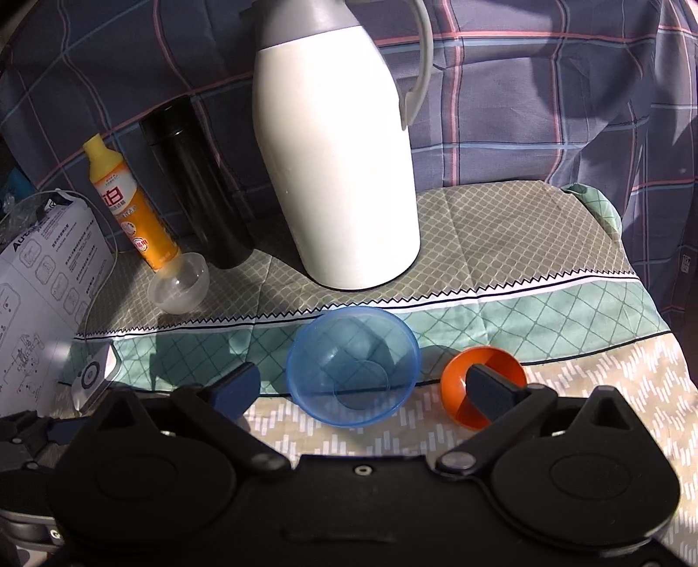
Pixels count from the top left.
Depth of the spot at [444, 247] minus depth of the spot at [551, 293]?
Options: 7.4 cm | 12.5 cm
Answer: 7.4 cm
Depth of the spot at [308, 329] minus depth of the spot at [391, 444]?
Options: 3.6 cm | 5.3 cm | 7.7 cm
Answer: 3.6 cm
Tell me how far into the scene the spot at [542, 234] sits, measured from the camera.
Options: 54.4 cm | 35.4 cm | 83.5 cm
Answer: 35.4 cm
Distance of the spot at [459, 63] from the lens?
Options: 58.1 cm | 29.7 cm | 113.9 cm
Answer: 29.7 cm
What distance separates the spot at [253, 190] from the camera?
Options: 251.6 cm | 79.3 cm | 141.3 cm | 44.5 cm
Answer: 44.5 cm
